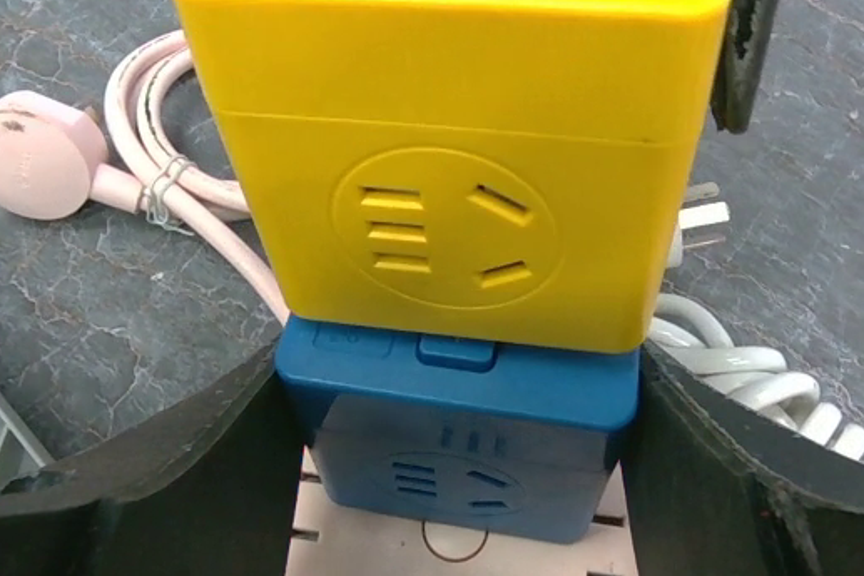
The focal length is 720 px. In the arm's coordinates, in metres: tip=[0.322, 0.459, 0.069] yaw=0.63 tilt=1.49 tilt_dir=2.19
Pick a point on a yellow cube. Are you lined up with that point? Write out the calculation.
Yellow cube: at (450, 15)
Going straight down, the gripper lands at: (461, 345)
Offset right in the image ≈ -0.013 m
Offset up in the image ≈ -0.011 m, after correcting for the viewing angle (in raw pixels, the point is above the landing spot)
Image right, in the arm's axes = (cos(yaw), sin(yaw)) = (cos(0.63), sin(0.63)) = (0.808, 0.589)
Image up, in the arm's axes = (-sin(yaw), cos(yaw)) = (-0.589, 0.808)
Move = offset right × image right + offset up × image up = -0.013 × (0.808, 0.589) + (-0.011) × (-0.589, 0.808) = (-0.004, -0.017) m
Target = tip + move = (0.322, 0.459) + (-0.004, -0.017) = (0.318, 0.442) m
Length of the move = √((-0.004)² + (-0.017)²) = 0.017 m
Lined up (within 0.02 m)? 0.017 < 0.02, so yes
